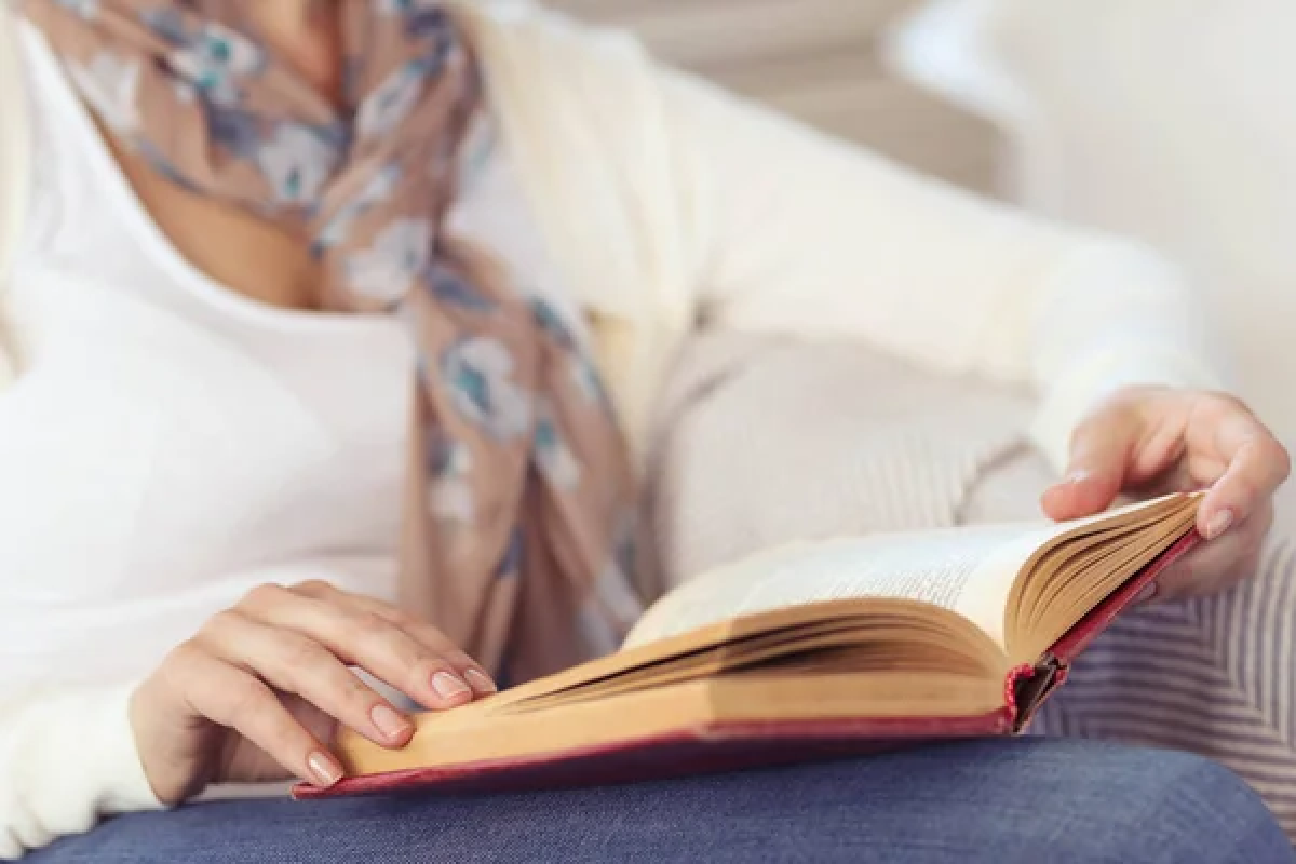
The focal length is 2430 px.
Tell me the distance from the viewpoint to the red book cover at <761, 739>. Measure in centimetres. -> 64.1 centimetres
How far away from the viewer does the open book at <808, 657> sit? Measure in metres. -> 0.662 metres
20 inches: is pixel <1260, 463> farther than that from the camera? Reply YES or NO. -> YES
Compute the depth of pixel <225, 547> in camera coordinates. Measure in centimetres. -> 94.3 centimetres
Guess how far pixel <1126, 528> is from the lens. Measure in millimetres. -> 752 millimetres
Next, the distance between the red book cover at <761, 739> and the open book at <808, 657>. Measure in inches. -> 1.3 inches
